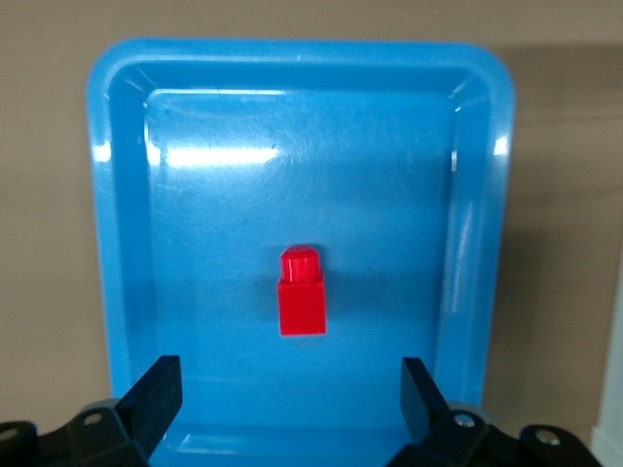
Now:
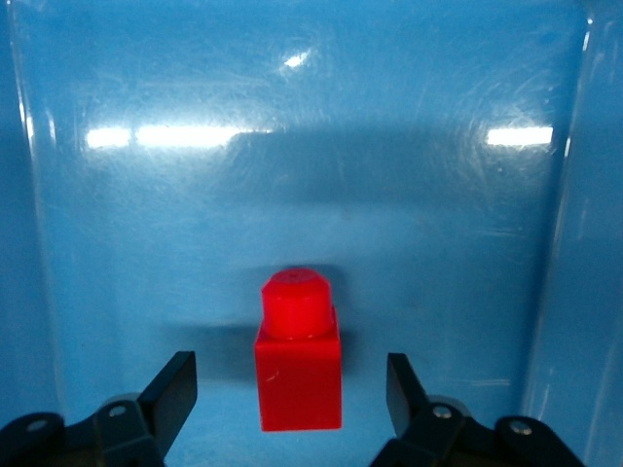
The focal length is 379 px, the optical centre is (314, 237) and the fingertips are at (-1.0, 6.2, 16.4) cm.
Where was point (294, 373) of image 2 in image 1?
[298, 301]
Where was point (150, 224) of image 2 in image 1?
[215, 221]
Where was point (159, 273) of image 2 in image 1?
[219, 251]
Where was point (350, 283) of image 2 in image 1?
[332, 255]
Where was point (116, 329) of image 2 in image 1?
[193, 285]
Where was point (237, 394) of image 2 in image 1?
[264, 325]
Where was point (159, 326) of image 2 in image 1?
[218, 282]
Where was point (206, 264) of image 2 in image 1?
[247, 244]
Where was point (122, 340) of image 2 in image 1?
[196, 291]
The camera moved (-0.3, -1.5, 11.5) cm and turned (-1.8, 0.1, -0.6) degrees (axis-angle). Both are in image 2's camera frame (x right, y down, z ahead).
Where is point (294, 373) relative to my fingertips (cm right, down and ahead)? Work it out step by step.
In image 1: (298, 301)
Lens distortion: small
With the camera's turn undone = (298, 301) rotated by (1.8, -0.1, 0.6) degrees = (297, 289)
Parallax in y = 289 − 373 = -84 px
Pixels from centre = 289 − 237 = 52 px
Depth = (focal length × move down − pixels from centre × move ahead) ÷ parallax = (379 × (-1.5) − 52 × 11.5) ÷ (-84) = (-568.5 − 598) ÷ (-84) = -1166.5 ÷ (-84) = 13.9 cm
Right of the camera = (x − centre x) × depth ÷ focal length = (294 − 314) × 13.9 ÷ 379 = -0.7 cm
Down from the camera = (y − centre y) × depth ÷ focal length = (373 − 237) × 13.9 ÷ 379 = 5.0 cm
From the fingertips = (right, down, depth) − fingertips = (-0.7, 5.0, 13.9) − (-1.0, 6.2, 16.4) = (0.3, -1.2, -2.5) cm
Between the fingers? maybe
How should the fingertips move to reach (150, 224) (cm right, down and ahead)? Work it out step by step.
In image 1: (215, 221)
Lens distortion: small
With the camera's turn undone = (215, 221) rotated by (1.8, -0.1, 0.6) degrees = (214, 208)
Parallax in x = 214 − 150 = 64 px
Pixels from centre = 214 − 314 = -100 px
Depth = (focal length × move right − pixels from centre × move ahead) ÷ parallax = (379 × (-0.3) − (-100) × 11.5) ÷ 64 = (-113.7 − (-1150)) ÷ 64 = 1036.3 ÷ 64 = 16.2 cm
Right of the camera = (x − centre x) × depth ÷ focal length = (150 − 314) × 16.2 ÷ 379 = -7.0 cm
Down from the camera = (y − centre y) × depth ÷ focal length = (224 − 237) × 16.2 ÷ 379 = -0.6 cm
From the fingertips = (right, down, depth) − fingertips = (-7.0, -0.6, 16.2) − (-1.0, 6.2, 16.4) = (-6.0, -6.8, -0.2) cm
Between the fingers? no
